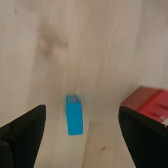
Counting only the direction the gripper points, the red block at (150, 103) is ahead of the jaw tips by 5.1 cm.
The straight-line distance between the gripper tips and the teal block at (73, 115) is 4.8 cm.
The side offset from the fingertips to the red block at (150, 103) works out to 8.0 cm to the right.
